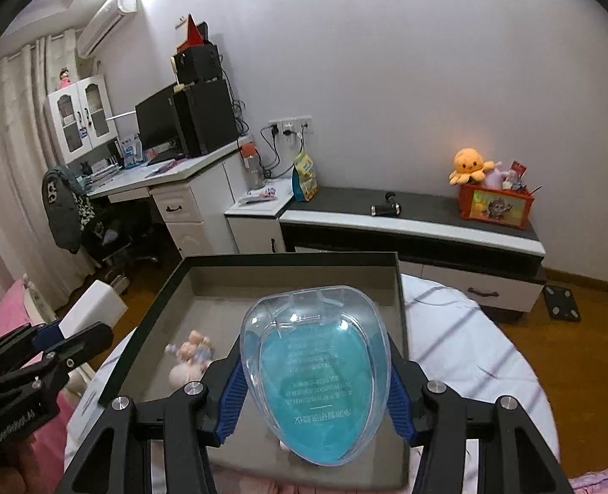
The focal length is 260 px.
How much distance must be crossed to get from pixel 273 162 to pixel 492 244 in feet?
3.82

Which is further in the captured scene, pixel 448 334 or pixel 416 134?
pixel 416 134

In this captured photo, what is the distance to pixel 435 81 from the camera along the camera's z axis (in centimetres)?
86.7

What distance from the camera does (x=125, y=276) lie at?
1685 mm

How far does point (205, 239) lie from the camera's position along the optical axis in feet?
3.95

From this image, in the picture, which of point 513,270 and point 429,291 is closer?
point 429,291

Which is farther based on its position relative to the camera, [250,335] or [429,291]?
[429,291]

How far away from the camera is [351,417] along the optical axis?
0.275 ft

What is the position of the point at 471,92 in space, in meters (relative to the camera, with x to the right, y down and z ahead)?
(0.710, -0.698, 0.817)

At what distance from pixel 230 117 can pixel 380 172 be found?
0.83 metres

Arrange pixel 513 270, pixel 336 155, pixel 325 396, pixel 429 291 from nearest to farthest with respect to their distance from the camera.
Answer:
pixel 325 396 → pixel 429 291 → pixel 513 270 → pixel 336 155

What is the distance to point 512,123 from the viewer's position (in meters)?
0.79

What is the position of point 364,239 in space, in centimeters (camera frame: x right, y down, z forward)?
(24.8, -3.4, 106.0)

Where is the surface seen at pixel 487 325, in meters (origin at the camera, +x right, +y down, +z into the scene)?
(0.206, 0.083, 0.231)

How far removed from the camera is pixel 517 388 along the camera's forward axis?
0.529ft

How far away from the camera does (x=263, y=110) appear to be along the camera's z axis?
126.6 centimetres

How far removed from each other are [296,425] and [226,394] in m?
0.04

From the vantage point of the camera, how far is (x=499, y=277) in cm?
83.7

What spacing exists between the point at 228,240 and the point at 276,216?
0.33 meters

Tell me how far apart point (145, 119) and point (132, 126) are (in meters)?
0.53

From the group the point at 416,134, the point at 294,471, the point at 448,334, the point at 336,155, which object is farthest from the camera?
the point at 336,155

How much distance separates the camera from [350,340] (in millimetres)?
107

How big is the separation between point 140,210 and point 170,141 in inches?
23.62
